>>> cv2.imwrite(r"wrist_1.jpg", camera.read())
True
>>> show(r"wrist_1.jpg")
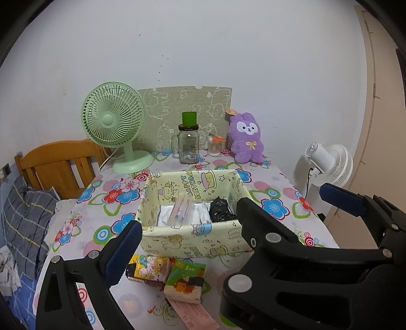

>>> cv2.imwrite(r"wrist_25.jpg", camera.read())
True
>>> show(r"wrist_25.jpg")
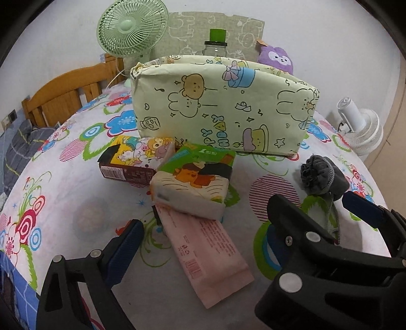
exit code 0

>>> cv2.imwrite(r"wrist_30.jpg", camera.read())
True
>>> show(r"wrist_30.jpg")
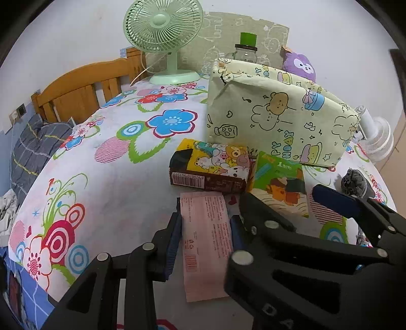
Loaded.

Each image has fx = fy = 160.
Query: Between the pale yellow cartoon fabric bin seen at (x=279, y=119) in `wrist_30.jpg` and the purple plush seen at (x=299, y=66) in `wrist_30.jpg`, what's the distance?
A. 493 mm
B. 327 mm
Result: A.
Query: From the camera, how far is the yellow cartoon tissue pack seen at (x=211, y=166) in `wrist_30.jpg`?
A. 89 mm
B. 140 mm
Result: B.
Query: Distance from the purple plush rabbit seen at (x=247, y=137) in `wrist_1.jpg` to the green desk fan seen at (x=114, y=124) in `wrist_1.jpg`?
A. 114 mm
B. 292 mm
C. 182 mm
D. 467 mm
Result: D.
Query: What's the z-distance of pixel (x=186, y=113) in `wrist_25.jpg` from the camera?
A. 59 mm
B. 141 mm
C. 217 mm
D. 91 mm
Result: B.
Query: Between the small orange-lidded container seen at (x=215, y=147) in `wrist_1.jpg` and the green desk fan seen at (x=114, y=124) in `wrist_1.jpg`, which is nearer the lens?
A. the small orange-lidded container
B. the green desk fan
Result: B.
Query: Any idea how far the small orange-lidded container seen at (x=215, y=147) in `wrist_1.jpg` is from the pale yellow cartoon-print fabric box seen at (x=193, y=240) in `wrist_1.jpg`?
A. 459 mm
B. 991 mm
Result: A.
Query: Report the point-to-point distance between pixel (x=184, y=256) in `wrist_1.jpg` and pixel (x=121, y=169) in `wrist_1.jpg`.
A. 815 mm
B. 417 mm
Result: B.
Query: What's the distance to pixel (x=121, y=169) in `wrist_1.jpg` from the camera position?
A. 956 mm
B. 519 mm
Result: B.
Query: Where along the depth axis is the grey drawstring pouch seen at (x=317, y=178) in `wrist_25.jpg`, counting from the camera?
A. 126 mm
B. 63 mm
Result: A.
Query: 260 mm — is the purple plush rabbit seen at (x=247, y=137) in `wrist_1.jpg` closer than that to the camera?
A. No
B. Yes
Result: A.
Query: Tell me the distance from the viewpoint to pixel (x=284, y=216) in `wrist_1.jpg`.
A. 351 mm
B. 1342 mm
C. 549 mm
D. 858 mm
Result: A.
